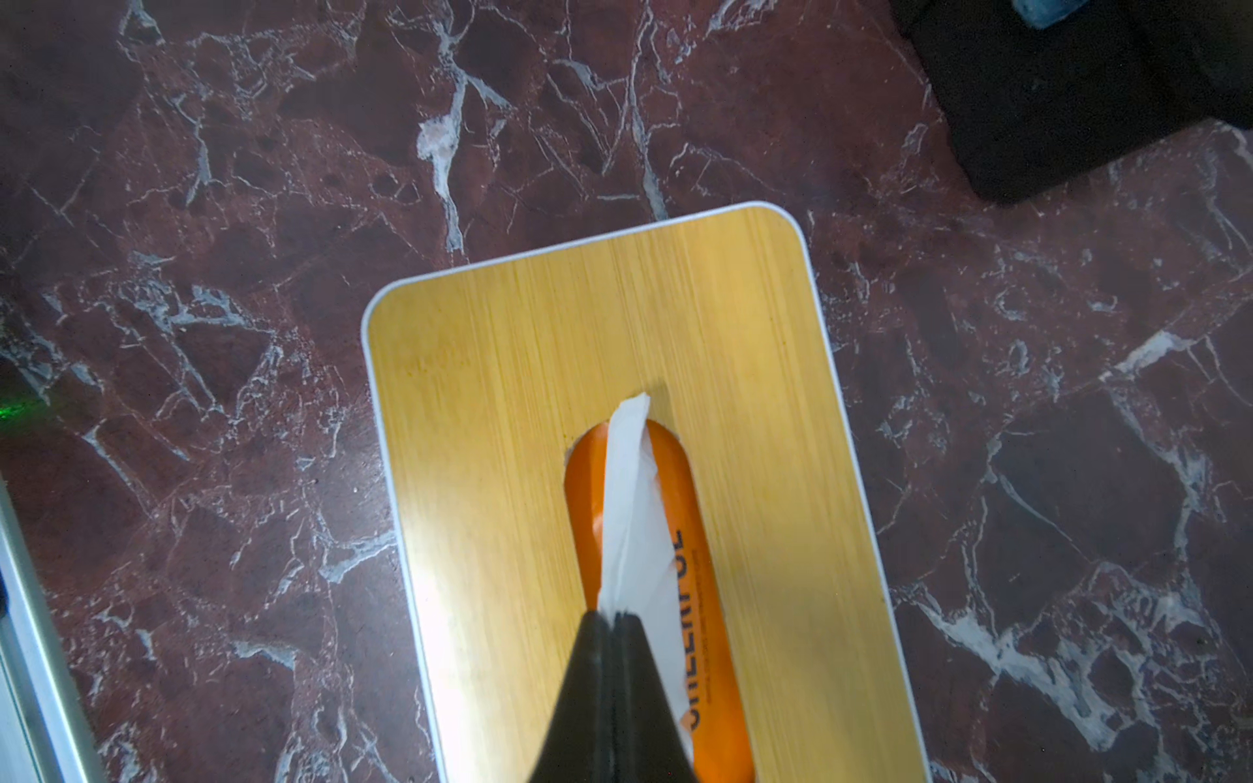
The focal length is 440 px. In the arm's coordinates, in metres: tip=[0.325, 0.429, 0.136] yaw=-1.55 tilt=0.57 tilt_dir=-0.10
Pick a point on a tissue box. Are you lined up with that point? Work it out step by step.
Tissue box: pixel (508, 353)
Going straight down, the gripper lands at: (611, 595)
Gap right in the picture ≈ -0.030 m
Gap up in the picture ≈ 0.062 m
Picture right, in the arm's axes = (cos(yaw), sin(yaw)) = (cos(-1.55), sin(-1.55)) = (0.021, -1.000)
Picture up, in the arm's axes = (-sin(yaw), cos(yaw)) = (1.000, 0.021)
Move = gap right * picture right + gap up * picture up = -0.030 * (0.021, -1.000) + 0.062 * (1.000, 0.021) = (0.061, 0.031) m
Goal = tip + move = (0.325, 0.429) + (0.061, 0.031) = (0.386, 0.460) m
Length of the move = sqrt(0.061^2 + 0.031^2) = 0.068 m
Lined up (within 0.02 m)? 0.068 >= 0.02, so no
